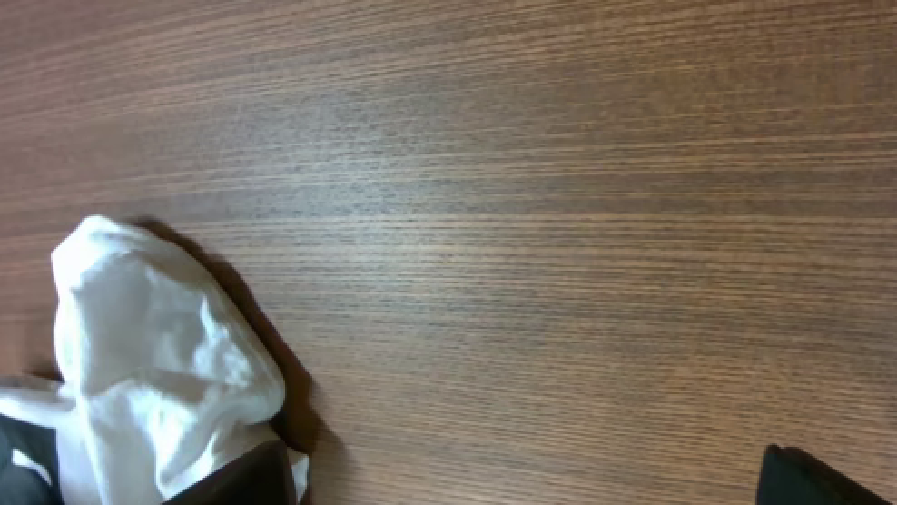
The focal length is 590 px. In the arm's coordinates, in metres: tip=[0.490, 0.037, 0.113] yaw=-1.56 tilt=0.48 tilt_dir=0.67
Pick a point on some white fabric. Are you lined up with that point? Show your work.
White fabric: at (164, 405)
Where the gripper would land: (643, 335)
Offset right in the image ~ -0.196 m
Offset up in the image ~ -0.038 m
Image right, in the arm's axes = (cos(yaw), sin(yaw)) = (cos(-1.56), sin(-1.56)) = (0.011, -1.000)
Image up, in the arm's axes = (-sin(yaw), cos(yaw)) = (1.000, 0.011)
Move = offset right * image right + offset up * image up = -0.196 * (0.011, -1.000) + (-0.038) * (1.000, 0.011) = (-0.040, 0.196) m
New position = tip + move = (0.490, 0.037) + (-0.040, 0.196) = (0.450, 0.233) m
Distance to move = sqrt((-0.040)**2 + 0.196**2) = 0.200 m
Lined up (within 0.02 m)? 0.200 >= 0.02, so no
